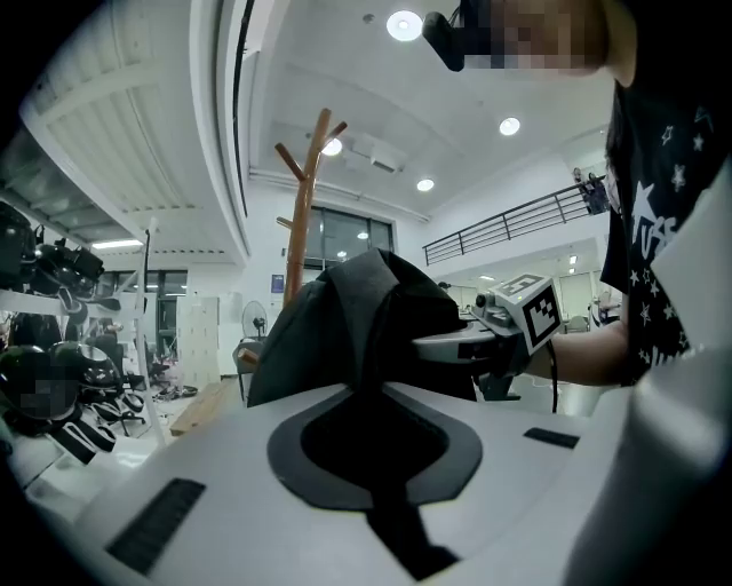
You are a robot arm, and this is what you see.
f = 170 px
i need the depth for the point at x=408, y=255
1. 9.20 m
2. 6.03 m
-> 2. 6.03 m
Given 10 m, is the point at x=356, y=164 nearer the camera than that?
1. No
2. Yes
-> 2. Yes
How far away does the point at x=508, y=185 sit from the point where this was shot?
1. 1.96 m
2. 6.84 m
3. 3.66 m
4. 1.05 m
-> 3. 3.66 m
The point at x=462, y=230 and the point at x=220, y=202: which is further from the camera?
1. the point at x=220, y=202
2. the point at x=462, y=230
-> 2. the point at x=462, y=230
I'd like to know the distance between the point at x=220, y=202 and the point at x=356, y=164.
1. 3.97 m
2. 7.81 m
3. 2.02 m
4. 15.35 m
-> 1. 3.97 m
Based on this photo, what's the distance between the point at x=508, y=185 and the point at x=276, y=208?
1. 3.27 m
2. 6.52 m
3. 12.98 m
-> 2. 6.52 m
How far is the point at x=276, y=208 from where the picture was taken?
1. 2.01 m
2. 3.99 m
-> 2. 3.99 m
Between the point at x=343, y=251 and the point at x=462, y=230, what's the distance?
1. 7.15 m
2. 3.89 m
-> 2. 3.89 m
